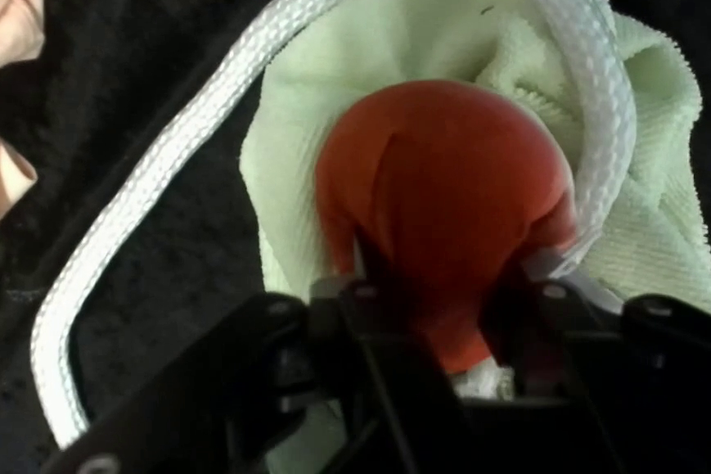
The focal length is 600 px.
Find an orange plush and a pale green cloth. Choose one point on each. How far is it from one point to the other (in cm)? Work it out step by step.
Orange plush: pixel (443, 178), depth ≈ 13.5 cm
Pale green cloth: pixel (443, 20), depth ≈ 16.9 cm
Gap in the image plane ≈ 4.5 cm
Depth gap = 16.9 − 13.5 = 3.4 cm
Straight-line distance = √(gap in the image plane² + depth gap²) = √(4.5² + 3.4²) = 5.6 cm
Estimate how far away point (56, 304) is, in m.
0.235
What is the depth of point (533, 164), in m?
0.134
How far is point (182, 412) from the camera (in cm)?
9.1
